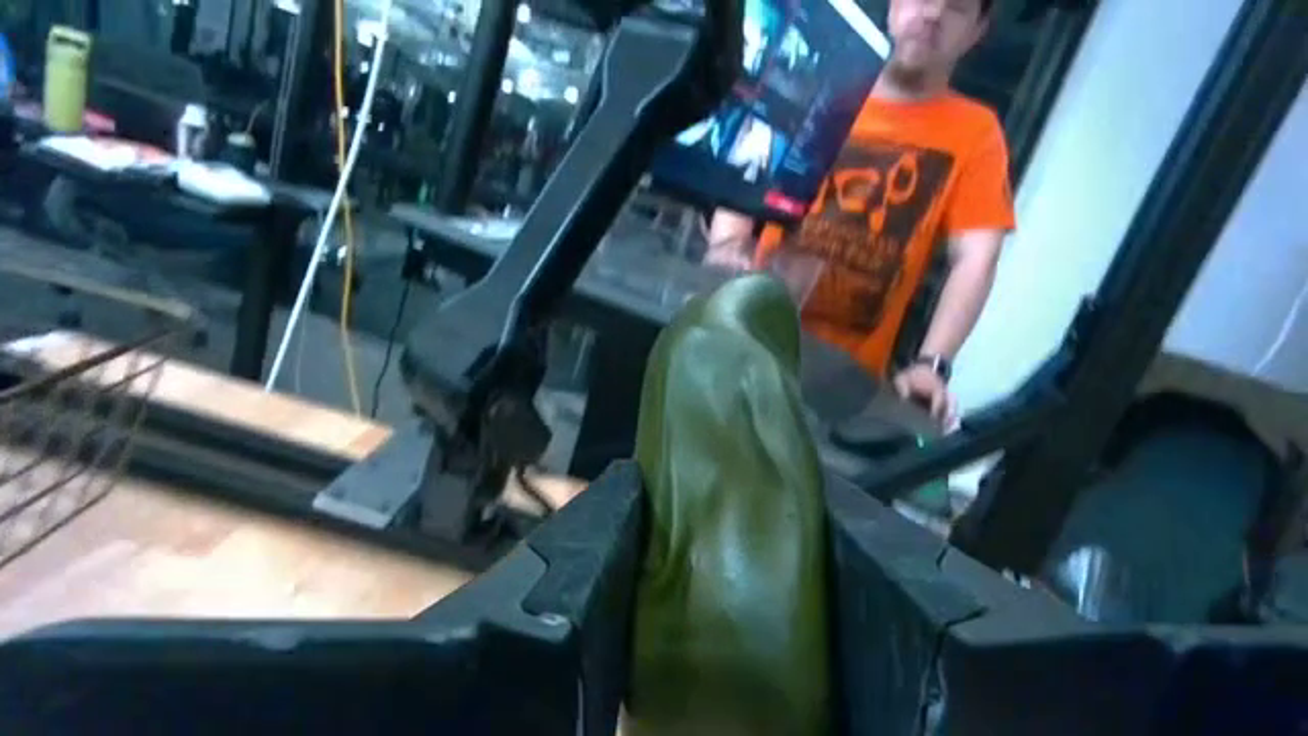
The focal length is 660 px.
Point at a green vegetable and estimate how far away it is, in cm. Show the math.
Location: (730, 510)
Endpoints: (644, 489), (824, 489)
Apparent size = 824 - 644 = 180 px
Actual size ≈ 2.5 cm
Depth = focal length * actual size / apparent size = 660 * 2.5 / 180 = 9.2 cm
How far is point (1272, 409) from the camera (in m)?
0.76
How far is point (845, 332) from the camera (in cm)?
134.5
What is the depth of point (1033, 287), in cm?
239.1
